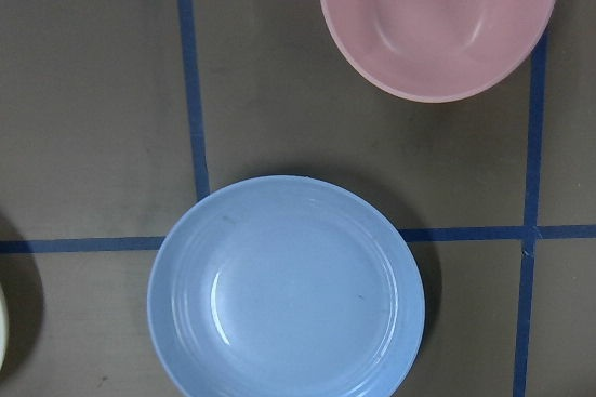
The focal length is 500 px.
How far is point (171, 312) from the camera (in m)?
0.38
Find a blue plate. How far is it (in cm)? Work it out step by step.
Location: (287, 307)
Endpoints: (148, 307), (423, 307)
Span in the image = 423 - 148 = 275 px
Physical span ≈ 20.1 cm
Depth = focal length × physical span / span in the image = 500 × 20.1 / 275 = 36.5 cm
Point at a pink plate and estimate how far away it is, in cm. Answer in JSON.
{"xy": [431, 51], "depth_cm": 33.5}
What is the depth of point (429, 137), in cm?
35.8
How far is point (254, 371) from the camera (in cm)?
39.5
